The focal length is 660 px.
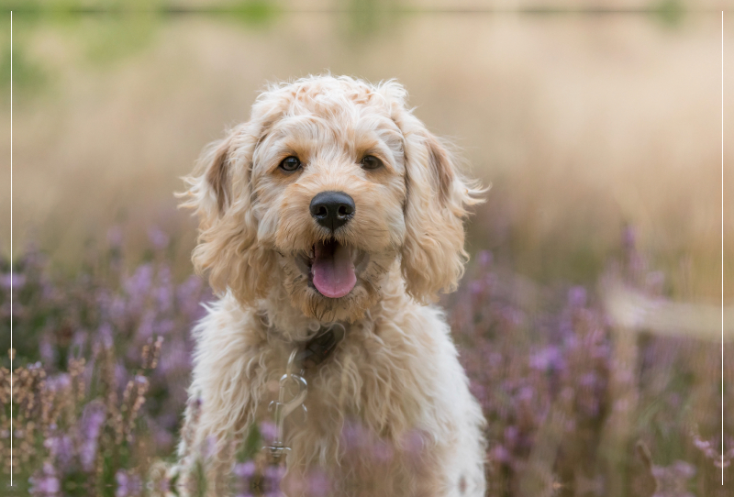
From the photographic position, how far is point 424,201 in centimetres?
303

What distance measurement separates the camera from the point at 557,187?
5285 mm

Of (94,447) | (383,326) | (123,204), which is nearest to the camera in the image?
(94,447)

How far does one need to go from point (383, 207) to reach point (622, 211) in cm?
283

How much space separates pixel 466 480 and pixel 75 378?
1849 millimetres

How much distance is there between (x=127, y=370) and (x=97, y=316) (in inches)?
22.9

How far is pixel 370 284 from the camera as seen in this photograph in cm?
284

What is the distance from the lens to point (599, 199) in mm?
5164

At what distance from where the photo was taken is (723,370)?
3877 mm

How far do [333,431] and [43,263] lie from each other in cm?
284

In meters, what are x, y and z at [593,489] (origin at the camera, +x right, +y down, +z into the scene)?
(1.12, 1.19, 3.28)

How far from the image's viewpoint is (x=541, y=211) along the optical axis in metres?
5.24

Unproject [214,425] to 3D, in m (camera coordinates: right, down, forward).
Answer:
(-0.67, 0.78, 2.91)

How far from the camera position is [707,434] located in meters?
3.56

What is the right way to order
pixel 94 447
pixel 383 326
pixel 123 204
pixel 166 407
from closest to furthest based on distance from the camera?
pixel 94 447 → pixel 383 326 → pixel 166 407 → pixel 123 204

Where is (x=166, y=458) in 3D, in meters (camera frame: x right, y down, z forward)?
(-1.02, 1.07, 3.37)

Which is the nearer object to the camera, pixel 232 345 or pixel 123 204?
pixel 232 345

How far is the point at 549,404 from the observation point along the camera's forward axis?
144 inches

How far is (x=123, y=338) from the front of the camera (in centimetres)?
417

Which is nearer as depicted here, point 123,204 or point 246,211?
point 246,211

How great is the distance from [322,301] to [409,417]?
0.65 m

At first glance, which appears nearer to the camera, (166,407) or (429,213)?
(429,213)

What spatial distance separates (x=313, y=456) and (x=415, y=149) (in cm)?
144
